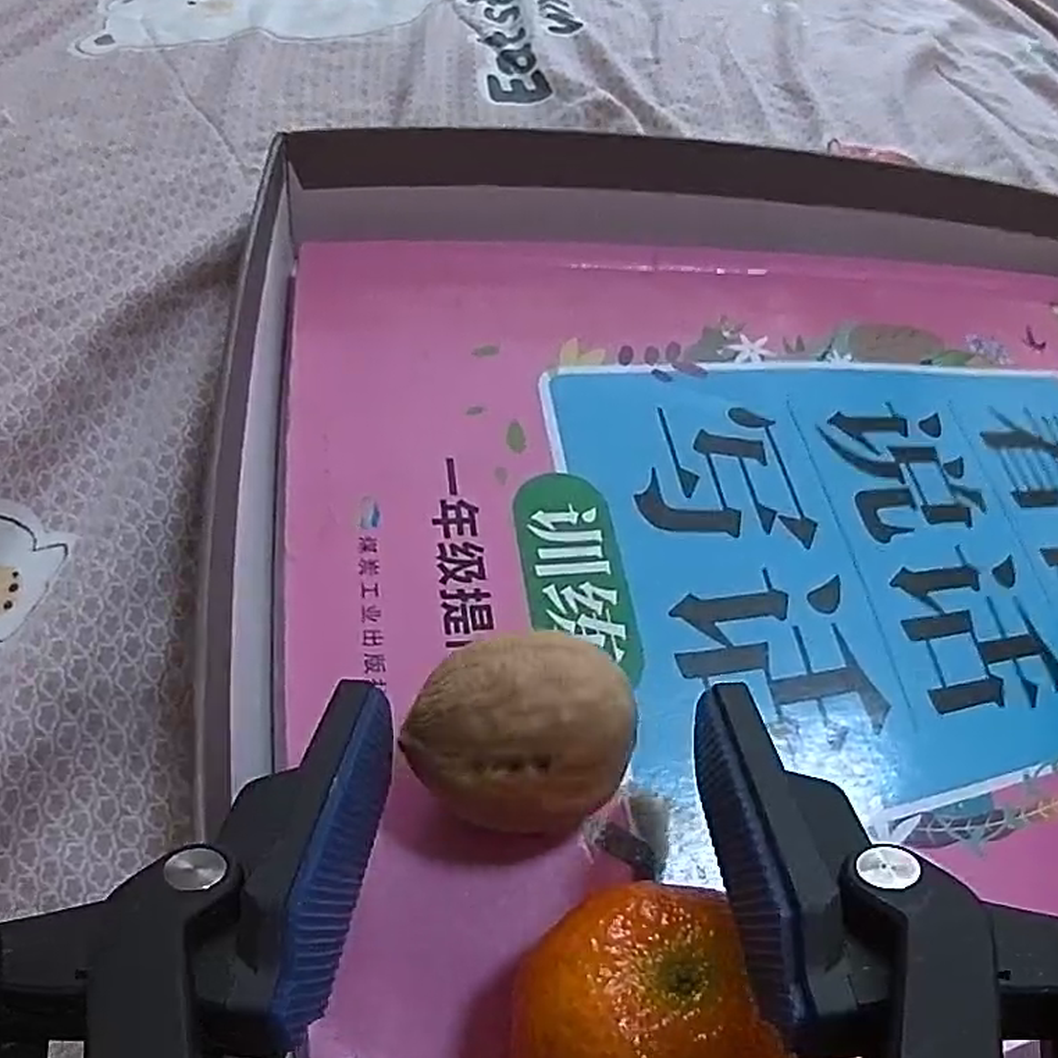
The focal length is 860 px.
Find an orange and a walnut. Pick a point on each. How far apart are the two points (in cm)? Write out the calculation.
Orange: at (648, 1018), depth: about 8.9 cm
Walnut: at (519, 730), depth: about 11.5 cm
Offset in the image plane: about 3.5 cm
Depth offset = 11.5 - 8.9 = 2.6 cm
Straight-line distance = sqrt(offset in the image plane^2 + depth offset^2) = sqrt(3.5^2 + 2.6^2) = 4.4 cm
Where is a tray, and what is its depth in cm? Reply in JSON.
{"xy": [674, 174], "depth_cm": 22.8}
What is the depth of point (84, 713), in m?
0.130
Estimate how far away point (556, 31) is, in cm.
31.8
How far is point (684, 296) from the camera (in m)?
0.224
